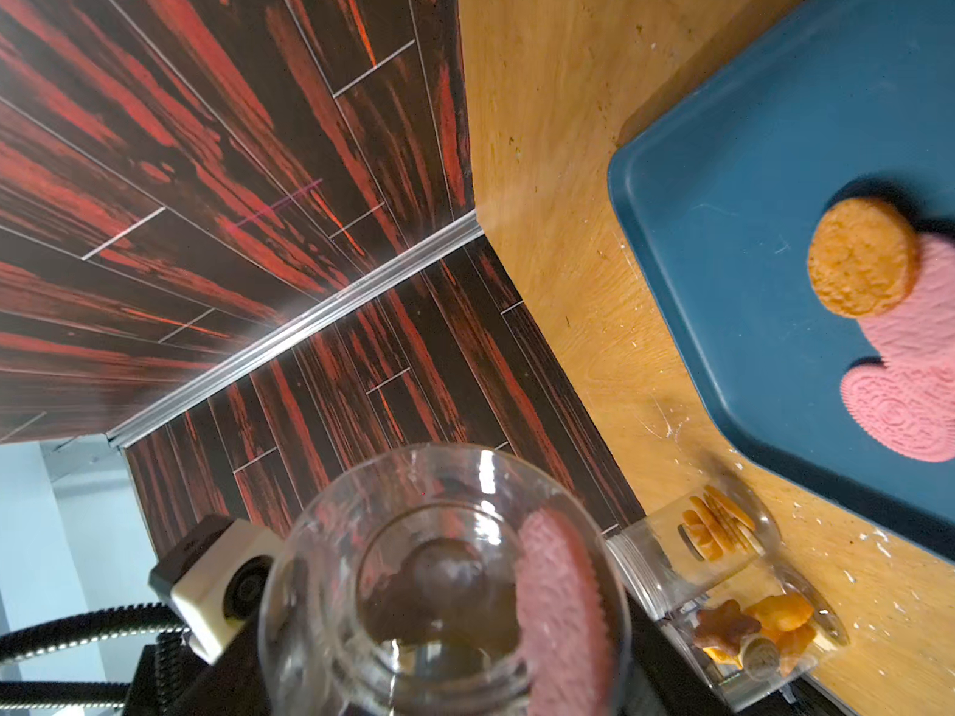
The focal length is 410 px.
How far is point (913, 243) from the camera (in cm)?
13.6
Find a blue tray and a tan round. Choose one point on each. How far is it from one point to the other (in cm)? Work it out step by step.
Blue tray: at (866, 101), depth ≈ 13.4 cm
Tan round: at (862, 255), depth ≈ 15.0 cm
Gap in the image plane ≈ 4.7 cm
Depth gap = 15.0 - 13.4 = 1.6 cm
Distance = √(gap in the image plane² + depth gap²) = √(4.7² + 1.6²) = 5.0 cm
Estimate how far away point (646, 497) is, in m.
0.651
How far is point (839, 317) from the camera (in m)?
0.181
